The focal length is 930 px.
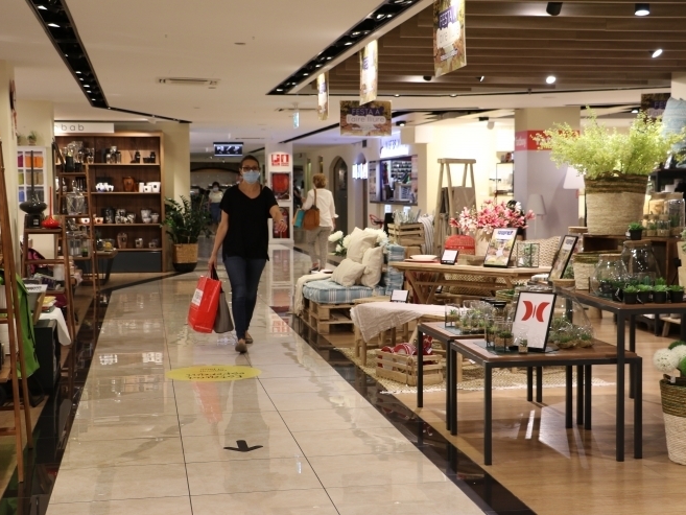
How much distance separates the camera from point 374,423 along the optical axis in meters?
5.32

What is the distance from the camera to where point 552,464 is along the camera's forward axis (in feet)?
14.8

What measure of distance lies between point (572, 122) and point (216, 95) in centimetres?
569

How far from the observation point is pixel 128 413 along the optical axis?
18.5 ft

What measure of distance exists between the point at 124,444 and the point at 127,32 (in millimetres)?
3885

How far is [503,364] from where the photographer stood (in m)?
4.49

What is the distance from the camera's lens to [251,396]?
608cm

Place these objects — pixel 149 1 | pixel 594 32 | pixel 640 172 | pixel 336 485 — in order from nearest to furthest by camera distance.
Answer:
pixel 336 485
pixel 640 172
pixel 149 1
pixel 594 32

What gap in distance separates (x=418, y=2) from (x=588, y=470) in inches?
137

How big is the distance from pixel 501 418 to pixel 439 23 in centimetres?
253

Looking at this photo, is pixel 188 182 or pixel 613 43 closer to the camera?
pixel 613 43

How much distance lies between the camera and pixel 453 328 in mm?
5294

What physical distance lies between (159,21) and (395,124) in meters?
12.0

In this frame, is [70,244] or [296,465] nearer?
[296,465]

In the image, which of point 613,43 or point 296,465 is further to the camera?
point 613,43

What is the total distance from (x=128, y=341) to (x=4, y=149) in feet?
7.02

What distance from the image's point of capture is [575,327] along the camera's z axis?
15.7 feet

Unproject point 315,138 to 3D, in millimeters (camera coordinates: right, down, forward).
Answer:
(-671, -2942, 23018)

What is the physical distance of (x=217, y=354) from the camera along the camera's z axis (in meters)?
7.68

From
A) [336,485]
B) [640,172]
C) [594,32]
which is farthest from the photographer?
[594,32]

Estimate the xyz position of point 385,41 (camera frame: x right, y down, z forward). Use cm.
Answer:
(39, -195, 840)

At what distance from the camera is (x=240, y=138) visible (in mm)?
23542

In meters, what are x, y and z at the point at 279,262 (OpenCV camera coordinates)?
(-1.24, 0.10, 18.11)
